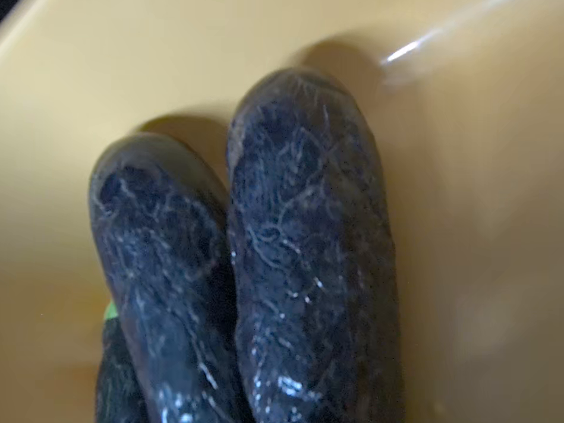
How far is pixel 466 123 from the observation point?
0.097 meters

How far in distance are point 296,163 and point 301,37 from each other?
4.0 cm

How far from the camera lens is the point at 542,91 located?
0.088 meters

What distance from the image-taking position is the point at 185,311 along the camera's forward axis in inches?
3.55

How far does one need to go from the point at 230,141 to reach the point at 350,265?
0.037 meters

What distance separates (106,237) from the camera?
0.103m

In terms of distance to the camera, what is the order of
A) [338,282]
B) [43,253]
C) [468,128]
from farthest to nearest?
1. [43,253]
2. [468,128]
3. [338,282]

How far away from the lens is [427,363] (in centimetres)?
9.9

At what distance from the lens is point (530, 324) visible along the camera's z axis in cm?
8.6

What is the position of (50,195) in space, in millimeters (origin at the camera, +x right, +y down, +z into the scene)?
(-69, -4, 135)

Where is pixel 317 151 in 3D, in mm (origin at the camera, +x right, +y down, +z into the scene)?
(8, -11, 83)

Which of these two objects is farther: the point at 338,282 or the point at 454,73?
the point at 454,73

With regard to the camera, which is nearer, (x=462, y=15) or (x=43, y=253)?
(x=462, y=15)

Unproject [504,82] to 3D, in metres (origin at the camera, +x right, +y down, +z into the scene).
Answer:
(0.054, -0.029, 0.093)

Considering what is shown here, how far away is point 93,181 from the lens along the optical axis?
0.110 m

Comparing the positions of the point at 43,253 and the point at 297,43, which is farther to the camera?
the point at 43,253

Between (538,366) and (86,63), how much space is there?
13.2cm

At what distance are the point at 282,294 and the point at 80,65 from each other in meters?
0.079

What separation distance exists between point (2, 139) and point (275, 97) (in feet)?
0.271

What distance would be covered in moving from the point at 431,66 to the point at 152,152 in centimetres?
7.3

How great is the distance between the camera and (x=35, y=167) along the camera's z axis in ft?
0.426

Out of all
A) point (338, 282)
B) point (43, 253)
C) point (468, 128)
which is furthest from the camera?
point (43, 253)

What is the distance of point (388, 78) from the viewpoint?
0.356ft
